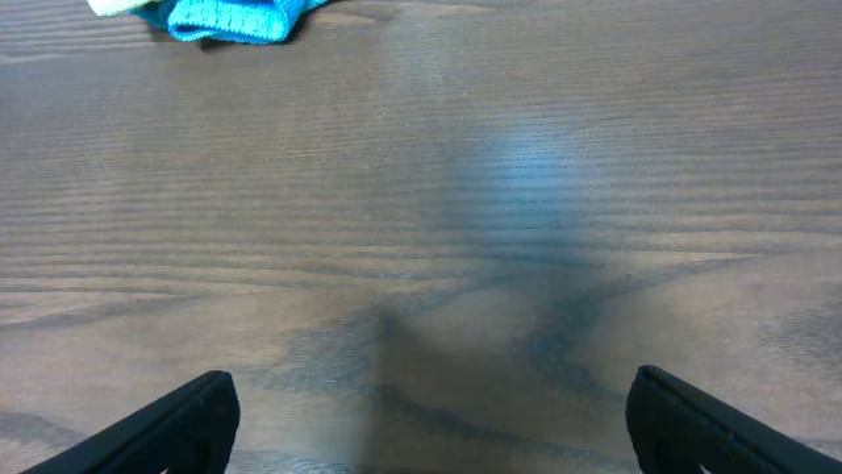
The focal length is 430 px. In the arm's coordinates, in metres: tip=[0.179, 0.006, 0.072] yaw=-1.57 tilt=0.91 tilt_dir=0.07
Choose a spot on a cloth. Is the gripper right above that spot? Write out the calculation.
Cloth: at (255, 21)
Going straight down, the gripper lands at: (439, 414)
Error right in the image ≈ -0.109 m
Error up in the image ≈ 0.218 m
Image right, in the arm's axes = (cos(yaw), sin(yaw)) = (cos(-1.57), sin(-1.57)) = (0.001, -1.000)
Image up, in the arm's axes = (-sin(yaw), cos(yaw)) = (1.000, 0.001)
Move = error right × image right + error up × image up = -0.109 × (0.001, -1.000) + 0.218 × (1.000, 0.001) = (0.218, 0.109) m
New position = tip + move = (0.179, 0.006) + (0.218, 0.109) = (0.397, 0.115) m
Length of the move = √(0.218² + 0.109²) = 0.244 m
Lined up (within 0.02 m)? 0.244 ≥ 0.02, so no
